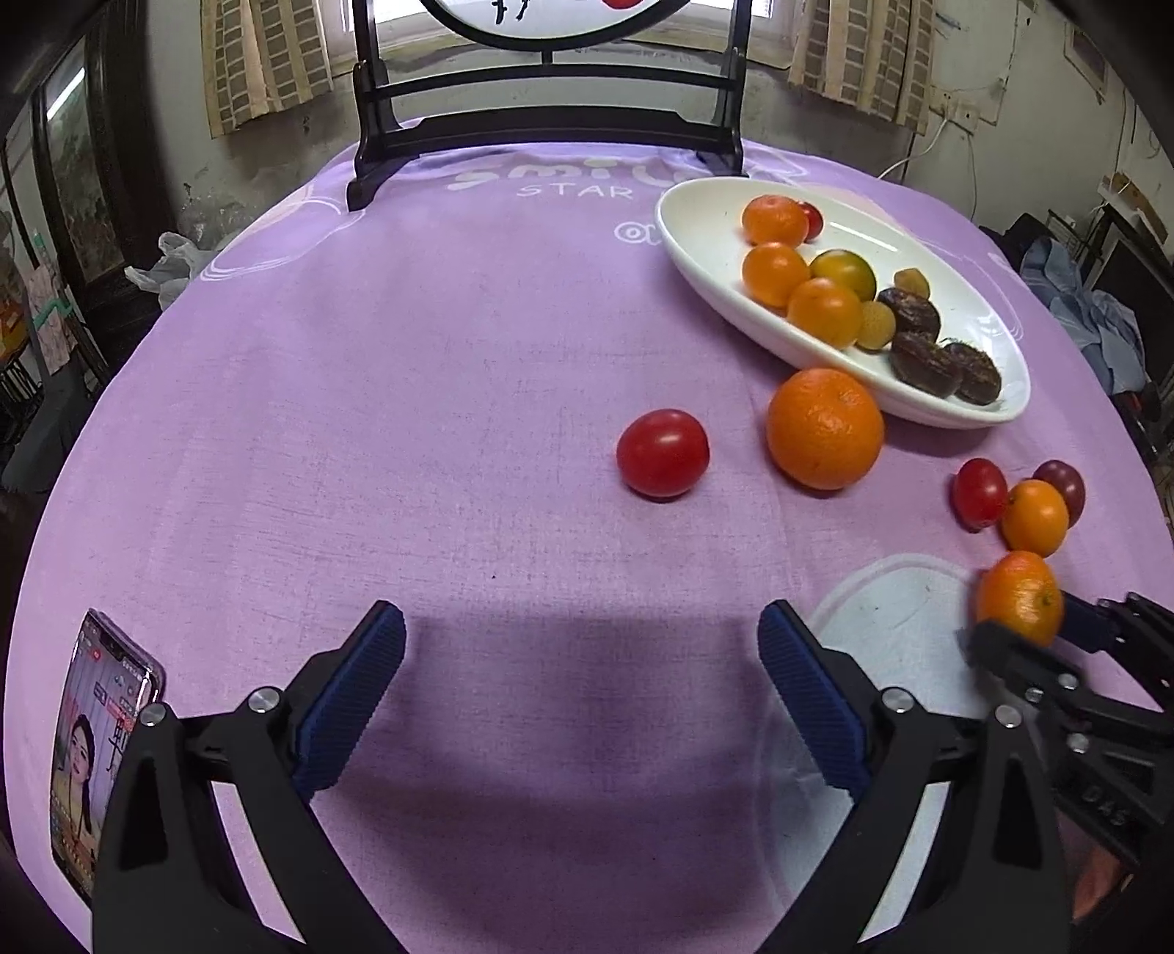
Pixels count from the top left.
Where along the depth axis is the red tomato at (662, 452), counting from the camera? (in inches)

Looks like 5.4in.

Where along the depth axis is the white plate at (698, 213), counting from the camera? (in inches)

Looks like 9.8in.

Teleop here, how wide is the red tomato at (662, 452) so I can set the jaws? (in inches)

1.2in, roughly.

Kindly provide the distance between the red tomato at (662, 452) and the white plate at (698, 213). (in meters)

About 0.208m apart.

